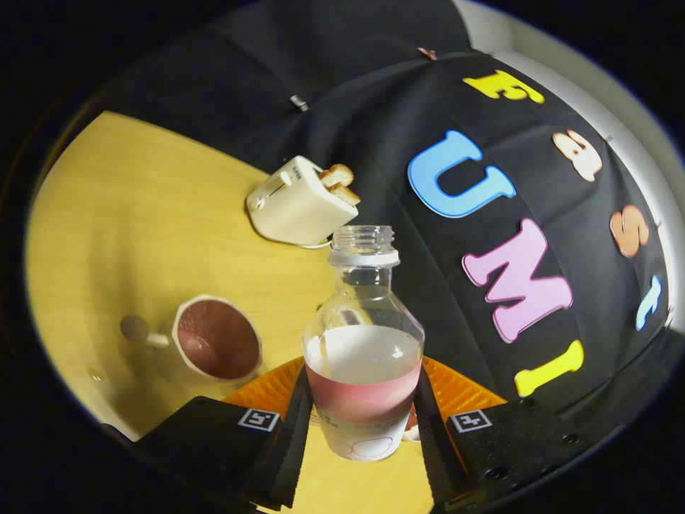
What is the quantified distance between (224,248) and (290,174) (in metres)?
0.186

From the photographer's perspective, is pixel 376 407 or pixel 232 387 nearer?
pixel 376 407

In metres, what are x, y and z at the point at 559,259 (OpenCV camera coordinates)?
(0.636, -0.001, 0.470)

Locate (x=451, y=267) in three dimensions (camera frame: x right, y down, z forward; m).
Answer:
(0.305, 0.032, 0.608)

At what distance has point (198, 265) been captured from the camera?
0.953 ft

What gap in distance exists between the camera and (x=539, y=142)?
0.501 m

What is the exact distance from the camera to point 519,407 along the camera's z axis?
0.172 ft

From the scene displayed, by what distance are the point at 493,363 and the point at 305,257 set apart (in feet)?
2.112

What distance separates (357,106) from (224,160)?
0.596 m

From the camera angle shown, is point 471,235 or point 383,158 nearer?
point 471,235

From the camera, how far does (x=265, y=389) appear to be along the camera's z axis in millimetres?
96

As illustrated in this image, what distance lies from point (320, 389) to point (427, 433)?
0.057 metres

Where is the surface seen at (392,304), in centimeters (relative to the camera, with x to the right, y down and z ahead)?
(2.3, 2.5, 10.5)

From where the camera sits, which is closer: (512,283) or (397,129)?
(512,283)

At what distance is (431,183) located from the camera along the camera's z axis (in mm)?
651

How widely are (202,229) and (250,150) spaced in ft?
2.317

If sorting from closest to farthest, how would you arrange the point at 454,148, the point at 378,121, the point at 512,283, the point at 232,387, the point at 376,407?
the point at 376,407, the point at 232,387, the point at 512,283, the point at 454,148, the point at 378,121

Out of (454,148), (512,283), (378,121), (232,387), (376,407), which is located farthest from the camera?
(378,121)

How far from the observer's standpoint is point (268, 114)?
73.8 cm

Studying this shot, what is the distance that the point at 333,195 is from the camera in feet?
1.468

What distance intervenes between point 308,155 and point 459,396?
0.962 meters

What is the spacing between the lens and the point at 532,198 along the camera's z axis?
516mm

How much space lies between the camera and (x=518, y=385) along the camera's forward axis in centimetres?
47.5
